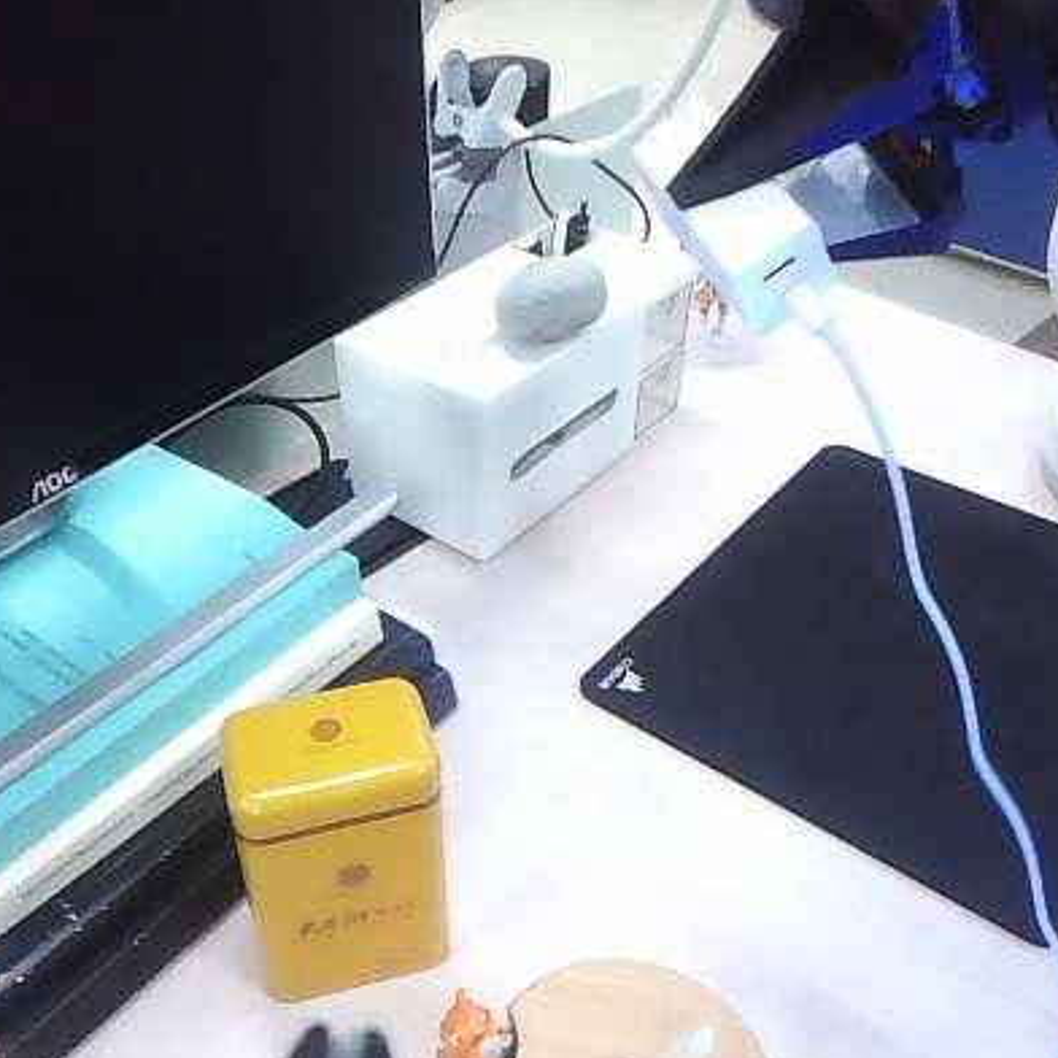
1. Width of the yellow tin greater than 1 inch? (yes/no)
yes
